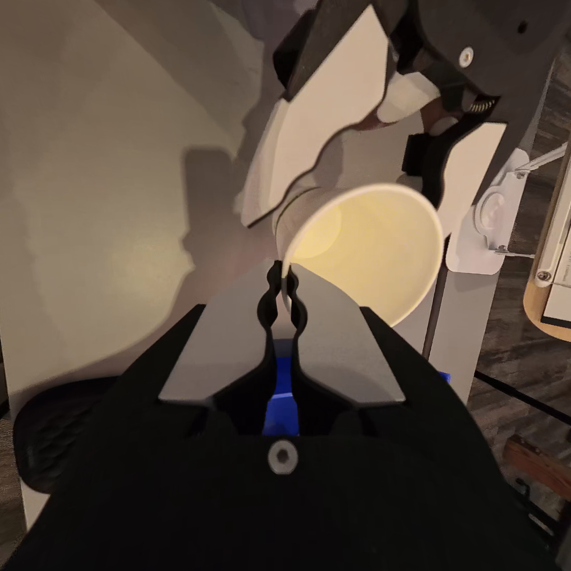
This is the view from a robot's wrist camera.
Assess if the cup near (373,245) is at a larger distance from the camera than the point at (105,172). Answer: no
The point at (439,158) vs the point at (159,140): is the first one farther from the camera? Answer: no
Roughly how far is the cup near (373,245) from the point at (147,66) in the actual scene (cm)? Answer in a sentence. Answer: A string stretched from the cup near (373,245) to the point at (147,66) would measure 26.6 cm.
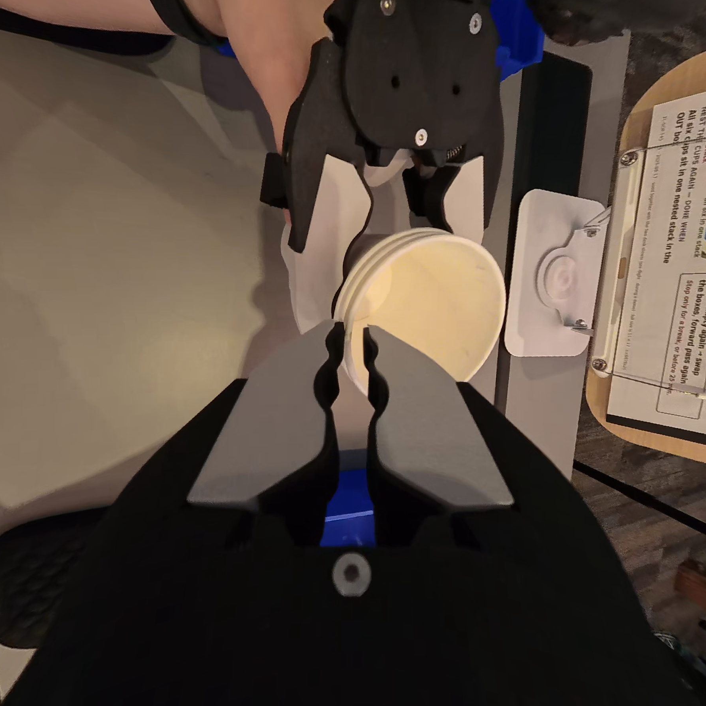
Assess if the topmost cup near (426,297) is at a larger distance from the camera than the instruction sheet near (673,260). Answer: no
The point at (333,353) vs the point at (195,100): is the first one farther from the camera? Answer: no
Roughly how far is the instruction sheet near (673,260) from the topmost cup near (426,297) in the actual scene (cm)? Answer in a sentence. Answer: A string stretched from the instruction sheet near (673,260) to the topmost cup near (426,297) would measure 25.8 cm.
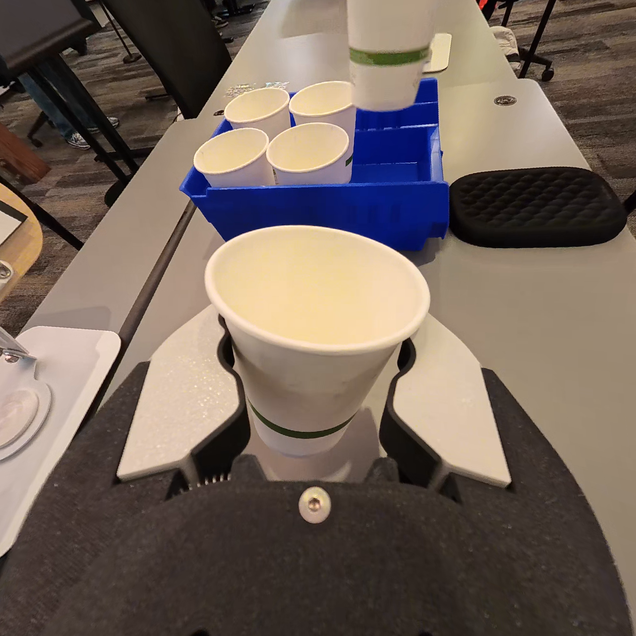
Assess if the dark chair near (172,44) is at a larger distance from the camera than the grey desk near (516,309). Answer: yes
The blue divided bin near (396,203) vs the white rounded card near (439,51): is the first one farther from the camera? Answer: no
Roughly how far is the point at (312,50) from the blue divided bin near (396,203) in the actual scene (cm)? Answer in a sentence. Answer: A string stretched from the point at (312,50) to the blue divided bin near (396,203) would measure 90.0 cm.
